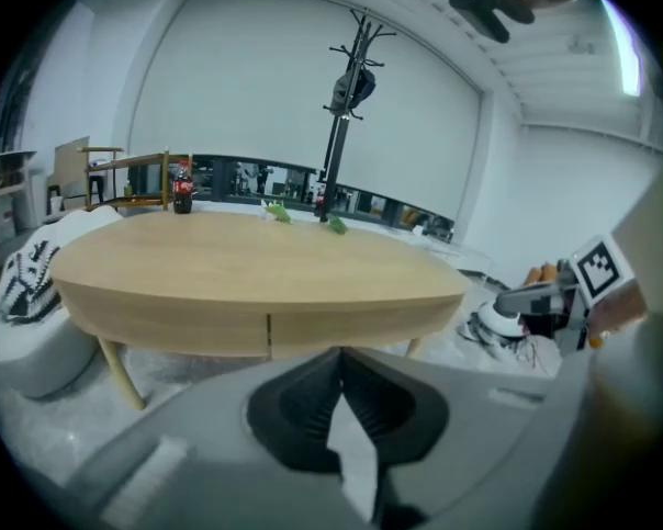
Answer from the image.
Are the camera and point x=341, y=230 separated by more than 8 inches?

yes

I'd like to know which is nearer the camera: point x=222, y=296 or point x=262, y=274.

point x=222, y=296

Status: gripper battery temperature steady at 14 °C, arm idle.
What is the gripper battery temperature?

14 °C

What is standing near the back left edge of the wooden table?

It is a bottle of dark drink with a red label.

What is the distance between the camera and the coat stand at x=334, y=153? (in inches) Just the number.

28.9

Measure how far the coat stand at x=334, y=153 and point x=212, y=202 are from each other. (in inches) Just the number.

41.0

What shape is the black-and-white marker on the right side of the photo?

Square

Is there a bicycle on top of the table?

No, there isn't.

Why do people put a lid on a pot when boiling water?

A lid keeps heat in, so the water boils faster.

